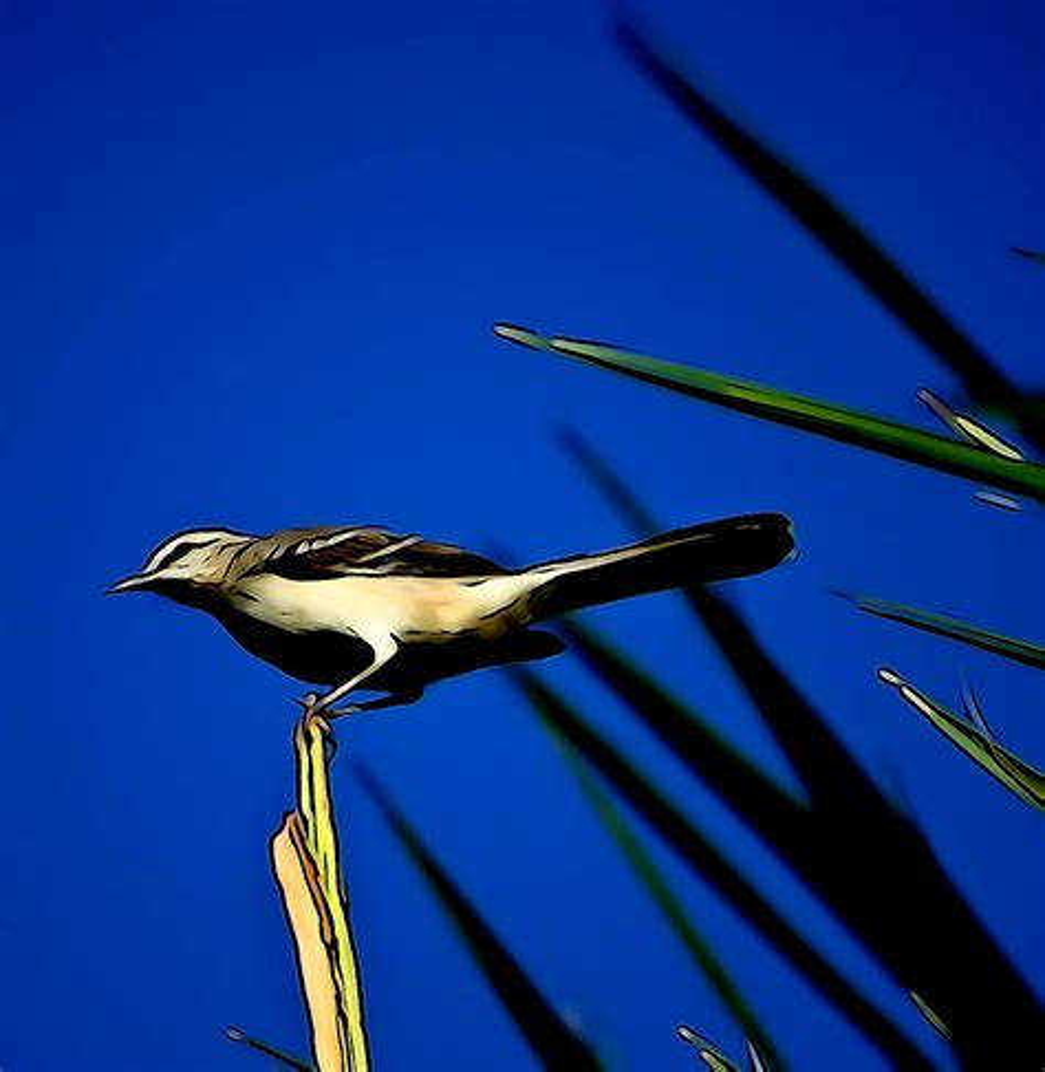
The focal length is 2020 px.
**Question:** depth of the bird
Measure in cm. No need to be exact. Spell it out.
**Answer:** Seventy-two centimetres.

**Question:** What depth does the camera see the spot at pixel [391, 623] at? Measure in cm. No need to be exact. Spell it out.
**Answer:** Seventy-one centimetres.

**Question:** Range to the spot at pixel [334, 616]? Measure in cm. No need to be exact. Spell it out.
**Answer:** Seventy-one centimetres.

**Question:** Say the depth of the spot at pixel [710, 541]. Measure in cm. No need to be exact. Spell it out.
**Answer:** Sixty-seven centimetres.

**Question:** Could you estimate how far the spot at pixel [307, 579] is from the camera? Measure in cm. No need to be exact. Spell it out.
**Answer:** Seventy-two centimetres.

